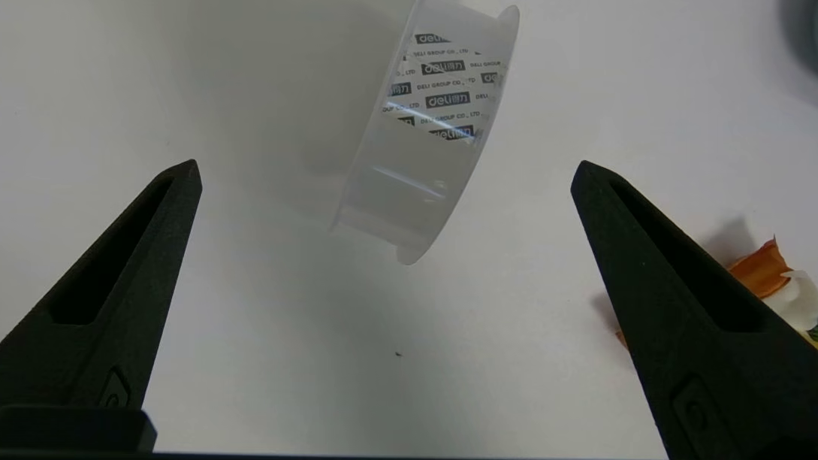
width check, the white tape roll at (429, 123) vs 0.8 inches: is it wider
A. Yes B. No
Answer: A.
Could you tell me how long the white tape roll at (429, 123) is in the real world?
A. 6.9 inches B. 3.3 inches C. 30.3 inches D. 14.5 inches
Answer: B.
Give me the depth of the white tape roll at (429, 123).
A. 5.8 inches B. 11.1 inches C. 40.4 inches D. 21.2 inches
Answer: A.
